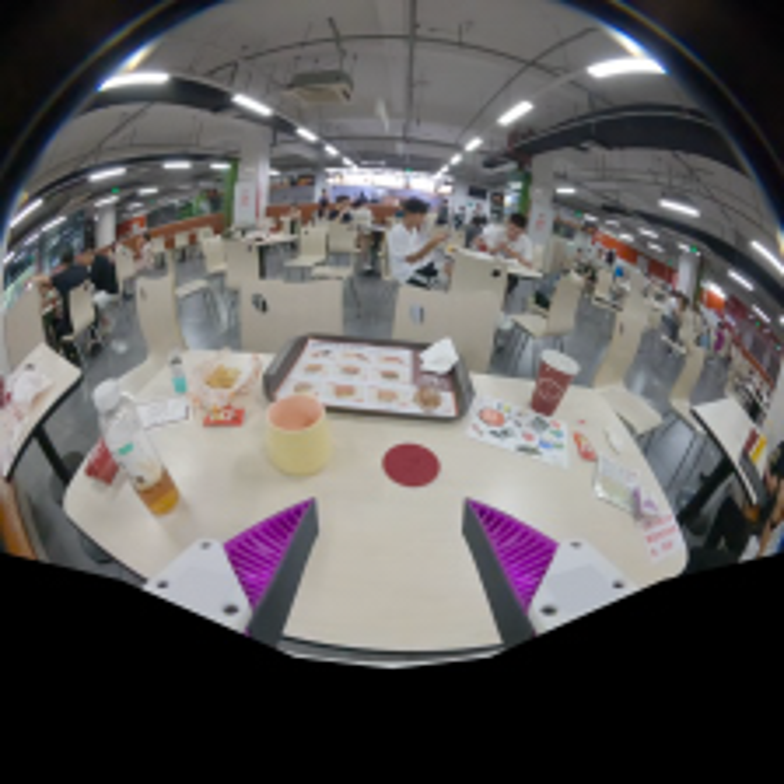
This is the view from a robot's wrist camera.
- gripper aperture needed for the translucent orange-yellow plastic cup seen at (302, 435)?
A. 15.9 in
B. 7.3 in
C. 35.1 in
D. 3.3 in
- D
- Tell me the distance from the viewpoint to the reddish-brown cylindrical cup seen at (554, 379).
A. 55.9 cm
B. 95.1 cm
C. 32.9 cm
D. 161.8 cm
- A
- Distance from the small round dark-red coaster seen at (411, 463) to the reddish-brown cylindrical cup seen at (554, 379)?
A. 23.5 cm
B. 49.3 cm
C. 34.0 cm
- C
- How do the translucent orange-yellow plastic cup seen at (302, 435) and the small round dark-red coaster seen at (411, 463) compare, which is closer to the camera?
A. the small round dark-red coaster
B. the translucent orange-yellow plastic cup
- B
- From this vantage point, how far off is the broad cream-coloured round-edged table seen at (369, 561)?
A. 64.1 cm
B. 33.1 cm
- B
